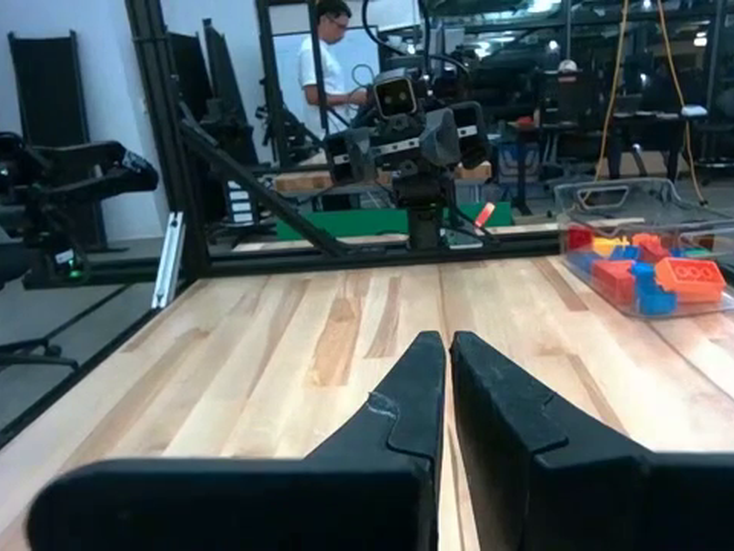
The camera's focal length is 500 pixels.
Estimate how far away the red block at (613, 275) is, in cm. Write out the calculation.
Real size ≈ 5.2 cm
Opposite edges: (613, 260), (613, 302)
Apparent size = 302 - 260 = 42 px
Depth = focal length × real size / apparent size = 500 × 5.2 / 42 = 61.9 cm
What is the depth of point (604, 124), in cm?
432.3
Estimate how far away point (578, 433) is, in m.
0.06
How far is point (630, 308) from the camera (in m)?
0.56
